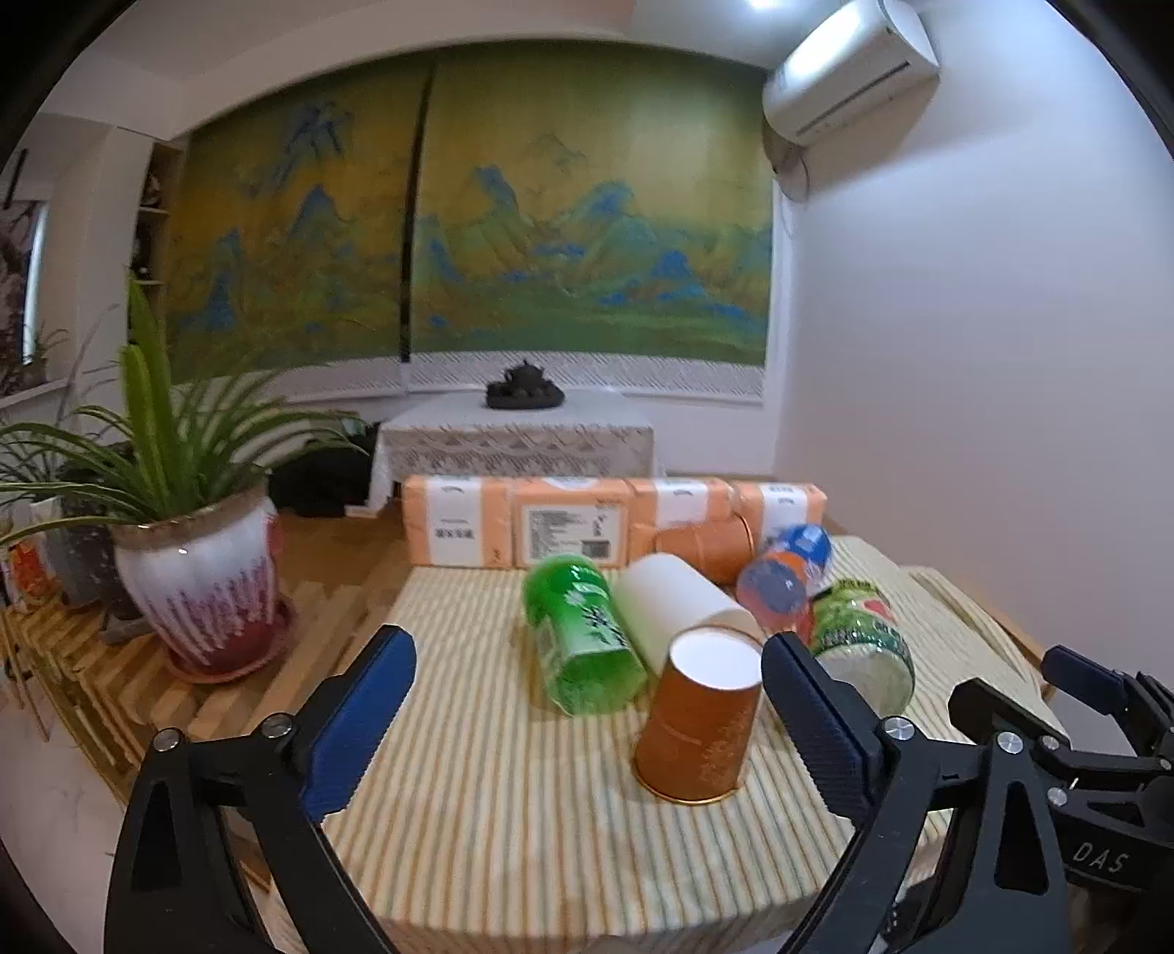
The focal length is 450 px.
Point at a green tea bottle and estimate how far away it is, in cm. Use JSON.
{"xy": [580, 632], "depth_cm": 26.6}
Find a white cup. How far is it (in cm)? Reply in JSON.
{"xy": [679, 610], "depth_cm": 27.6}
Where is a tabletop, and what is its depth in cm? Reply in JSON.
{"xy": [470, 808], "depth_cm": 19.4}
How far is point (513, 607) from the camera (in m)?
0.382
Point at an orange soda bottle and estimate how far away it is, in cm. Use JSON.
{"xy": [786, 573], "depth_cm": 34.4}
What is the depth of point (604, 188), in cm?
145.6
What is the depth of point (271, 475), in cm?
130.4
